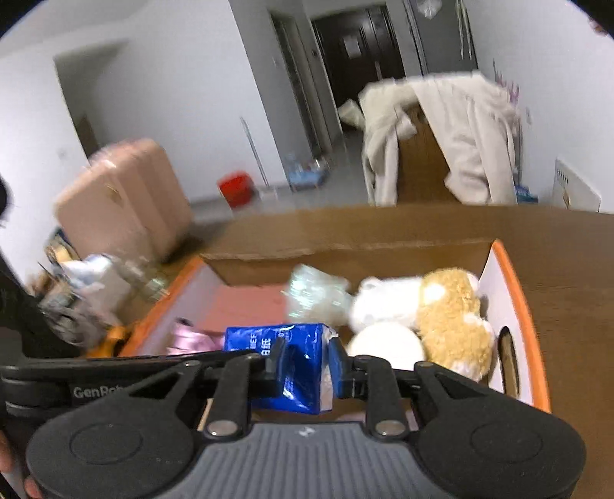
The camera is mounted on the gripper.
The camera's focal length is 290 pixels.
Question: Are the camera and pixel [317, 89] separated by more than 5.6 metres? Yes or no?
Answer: no

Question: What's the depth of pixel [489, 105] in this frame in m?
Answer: About 0.60 metres.

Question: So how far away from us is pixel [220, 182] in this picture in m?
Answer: It's roughly 2.70 metres from the lens.

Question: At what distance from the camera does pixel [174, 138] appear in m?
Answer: Looks like 2.63 metres.

